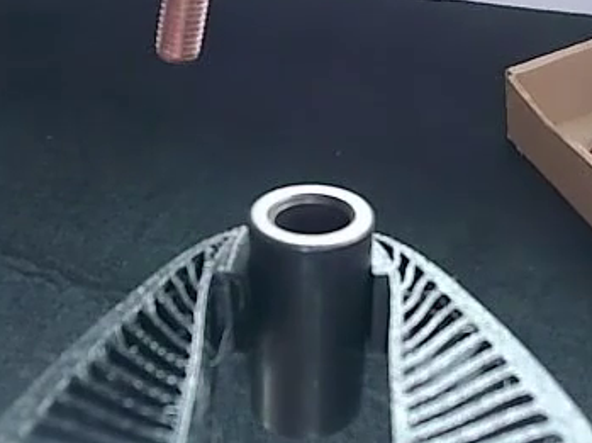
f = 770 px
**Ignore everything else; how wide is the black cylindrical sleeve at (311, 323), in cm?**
Roughly 2.1 centimeters.

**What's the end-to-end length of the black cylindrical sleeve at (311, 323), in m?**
Roughly 0.043 meters.

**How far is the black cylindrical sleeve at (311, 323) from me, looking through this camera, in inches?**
Roughly 4.7 inches.

